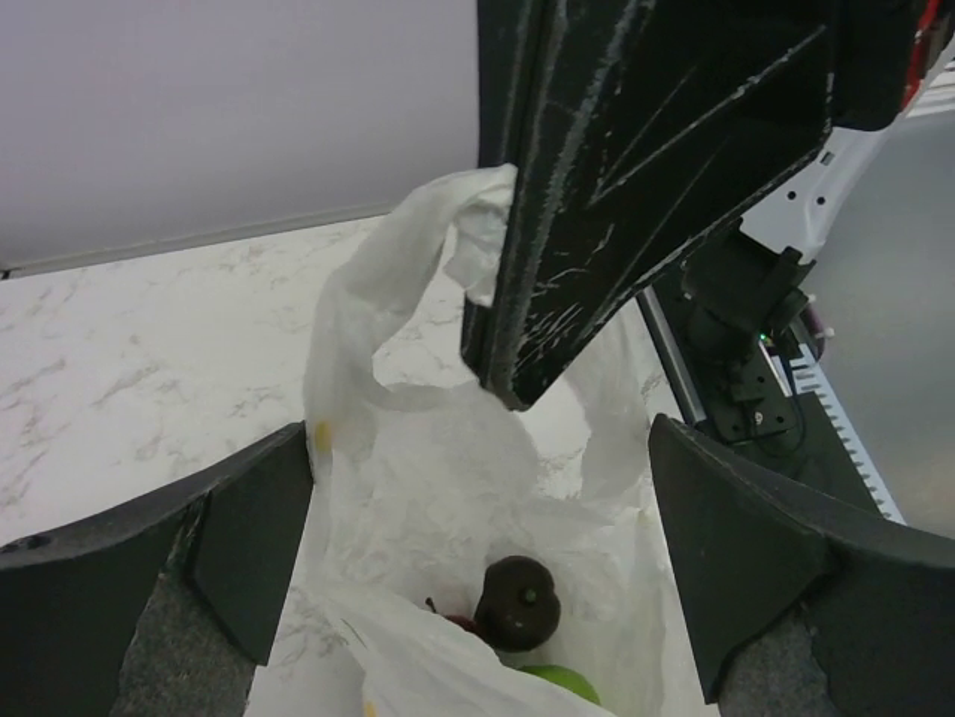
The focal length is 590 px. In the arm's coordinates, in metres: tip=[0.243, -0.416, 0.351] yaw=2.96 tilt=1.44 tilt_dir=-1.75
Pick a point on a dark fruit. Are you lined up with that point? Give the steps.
Dark fruit: at (518, 608)
Spot straight below the gripper: (479, 434)
Offset right in the picture ≈ -0.001 m
Offset up in the picture ≈ 0.000 m
Picture right, in the arm's axes = (cos(yaw), sin(yaw)) = (cos(2.96), sin(2.96)) = (-0.984, 0.181)
Picture up, in the arm's axes = (-sin(yaw), cos(yaw)) = (-0.181, -0.984)
Move = offset right * picture right + offset up * picture up = -0.001 * (-0.984, 0.181) + 0.000 * (-0.181, -0.984) = (0.001, 0.000) m
Goal = tip + move = (0.243, -0.416) + (0.001, 0.000) = (0.244, -0.416) m
Length of the move = sqrt(0.001^2 + 0.000^2) = 0.001 m
Lined up (within 0.02 m)? 0.001 < 0.02, so yes
